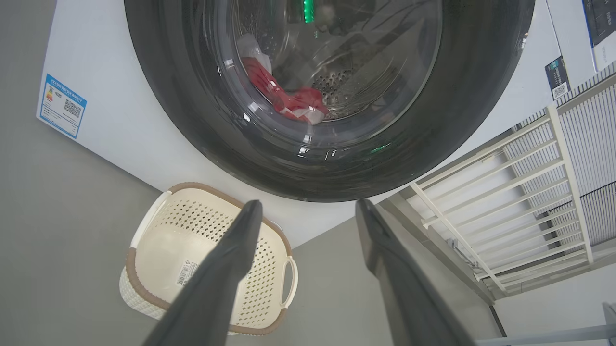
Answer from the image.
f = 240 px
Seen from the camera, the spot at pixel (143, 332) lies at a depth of 37.1 cm.
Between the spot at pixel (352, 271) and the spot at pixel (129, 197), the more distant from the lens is the spot at pixel (352, 271).
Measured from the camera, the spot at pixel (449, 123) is 30.7 cm away.
